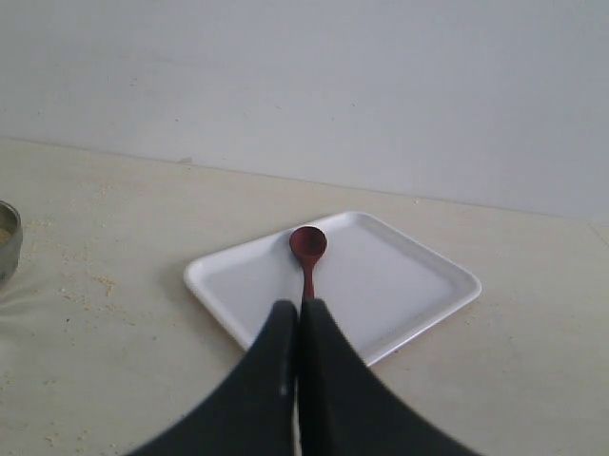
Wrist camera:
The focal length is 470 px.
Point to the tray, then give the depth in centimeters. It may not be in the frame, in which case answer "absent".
400,275, 51 cm

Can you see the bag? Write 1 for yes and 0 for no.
0

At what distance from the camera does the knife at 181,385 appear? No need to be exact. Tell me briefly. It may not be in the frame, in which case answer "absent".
absent

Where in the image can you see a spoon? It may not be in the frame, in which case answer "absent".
308,248

